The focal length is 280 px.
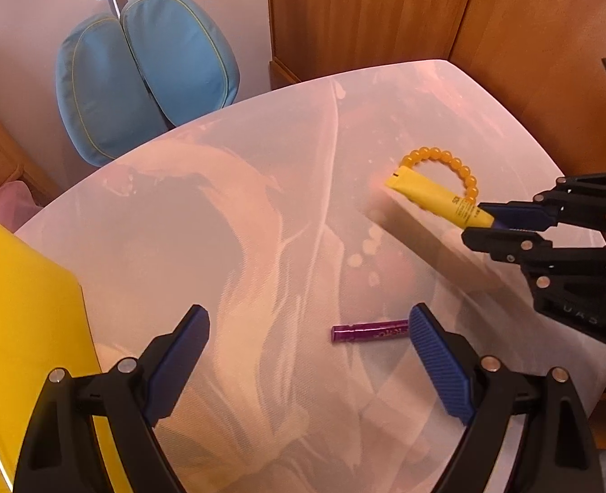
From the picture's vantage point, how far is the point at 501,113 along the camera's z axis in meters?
0.27

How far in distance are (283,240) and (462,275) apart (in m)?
0.14

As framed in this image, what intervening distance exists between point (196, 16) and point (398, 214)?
598 millimetres

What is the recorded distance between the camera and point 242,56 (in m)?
0.87

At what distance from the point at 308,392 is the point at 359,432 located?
45 mm

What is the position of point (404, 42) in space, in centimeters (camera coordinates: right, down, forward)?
(18.7, -37.6, 38.5)

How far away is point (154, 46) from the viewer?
16.65 inches

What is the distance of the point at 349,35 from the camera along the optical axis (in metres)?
0.50

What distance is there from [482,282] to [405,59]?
0.45m

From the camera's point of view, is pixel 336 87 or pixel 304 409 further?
pixel 336 87

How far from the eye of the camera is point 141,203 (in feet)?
0.71

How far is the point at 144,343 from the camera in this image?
169mm

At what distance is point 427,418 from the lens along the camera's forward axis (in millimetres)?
148

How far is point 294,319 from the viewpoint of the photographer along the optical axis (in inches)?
7.04

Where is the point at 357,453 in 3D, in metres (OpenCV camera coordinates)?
(0.035, 0.136, 0.141)

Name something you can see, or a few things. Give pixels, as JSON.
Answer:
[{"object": "bracelet", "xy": [447, 160]}]

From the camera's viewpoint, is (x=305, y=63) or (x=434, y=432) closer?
(x=434, y=432)

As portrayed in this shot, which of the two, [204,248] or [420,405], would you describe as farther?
[204,248]
